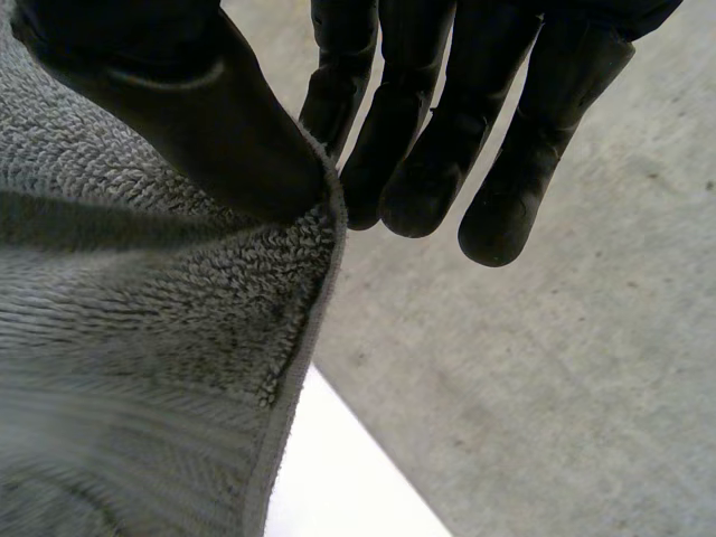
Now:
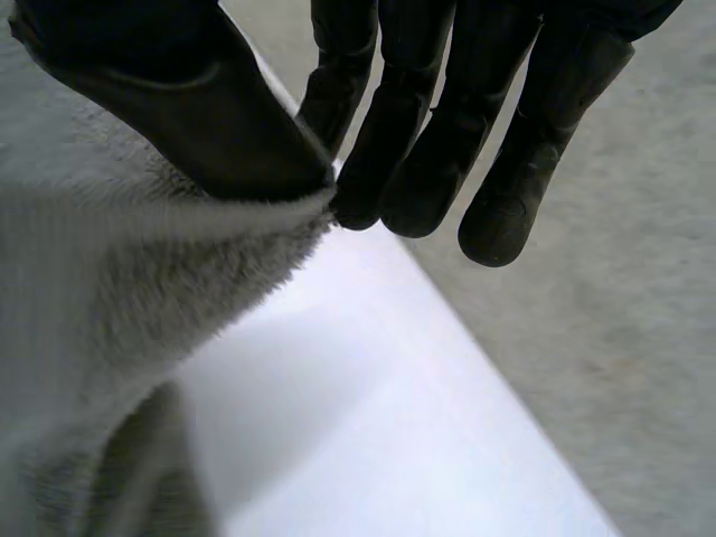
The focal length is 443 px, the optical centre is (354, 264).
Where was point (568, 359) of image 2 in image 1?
[439, 437]
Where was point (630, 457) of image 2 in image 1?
[494, 516]
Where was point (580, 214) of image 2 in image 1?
[433, 317]
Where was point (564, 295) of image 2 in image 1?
[430, 383]
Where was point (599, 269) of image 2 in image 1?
[452, 360]
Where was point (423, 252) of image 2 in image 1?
[317, 353]
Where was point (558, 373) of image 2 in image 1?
[433, 449]
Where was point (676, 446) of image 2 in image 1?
[525, 502]
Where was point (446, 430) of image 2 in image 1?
[335, 511]
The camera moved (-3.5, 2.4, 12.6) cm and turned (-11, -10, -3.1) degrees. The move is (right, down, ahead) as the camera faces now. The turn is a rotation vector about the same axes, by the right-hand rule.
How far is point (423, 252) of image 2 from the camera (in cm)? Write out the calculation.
In image 1: (317, 353)
Lens distortion: small
With the camera's turn undone = (317, 353) rotated by (11, 10, 3.1) degrees = (392, 267)
Parallax in x = 392 - 423 = -31 px
Pixels from centre = 392 - 354 = 38 px
Depth = (focal length × move right - pixels from centre × move ahead) / parallax = (443 × (-3.5) - 38 × 12.6) / (-31) = (-1550.5 - 478.8) / (-31) = -2029.3 / (-31) = 65.5 cm
